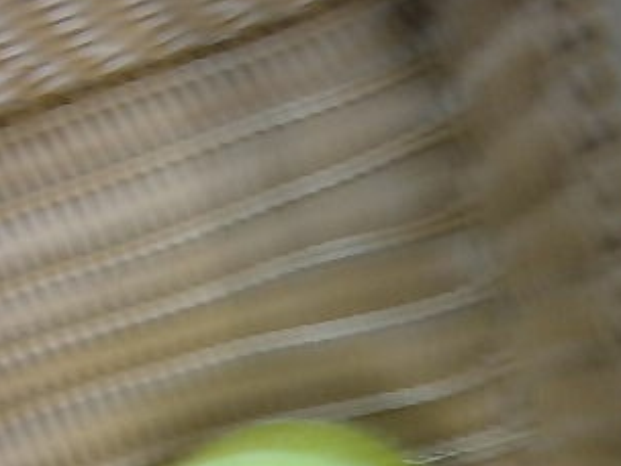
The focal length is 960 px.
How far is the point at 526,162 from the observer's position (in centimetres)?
25.2

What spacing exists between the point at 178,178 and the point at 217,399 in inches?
2.70

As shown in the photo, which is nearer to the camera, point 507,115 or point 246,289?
point 507,115

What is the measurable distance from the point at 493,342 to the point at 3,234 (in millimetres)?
154

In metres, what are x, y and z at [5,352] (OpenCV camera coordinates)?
(-0.095, 0.037, 0.302)

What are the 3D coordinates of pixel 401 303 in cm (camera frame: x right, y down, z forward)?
(2.8, 2.1, 28.8)

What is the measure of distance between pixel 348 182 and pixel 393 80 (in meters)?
0.033

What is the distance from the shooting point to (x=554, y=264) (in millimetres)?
248

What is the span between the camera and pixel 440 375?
0.286 m

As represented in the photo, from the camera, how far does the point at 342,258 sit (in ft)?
0.952

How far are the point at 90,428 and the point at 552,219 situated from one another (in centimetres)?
15.5

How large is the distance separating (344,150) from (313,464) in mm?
94

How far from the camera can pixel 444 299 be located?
0.939 ft

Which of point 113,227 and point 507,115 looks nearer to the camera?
point 507,115

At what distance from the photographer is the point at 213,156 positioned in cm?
29.6

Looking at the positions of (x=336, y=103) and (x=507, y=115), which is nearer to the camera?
(x=507, y=115)

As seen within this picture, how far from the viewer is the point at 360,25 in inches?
11.48

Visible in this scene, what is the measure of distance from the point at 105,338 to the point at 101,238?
0.031 meters

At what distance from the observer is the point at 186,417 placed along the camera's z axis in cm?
29.5

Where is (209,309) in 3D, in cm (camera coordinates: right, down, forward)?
(-3.1, 2.4, 29.5)

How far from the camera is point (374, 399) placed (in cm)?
28.8
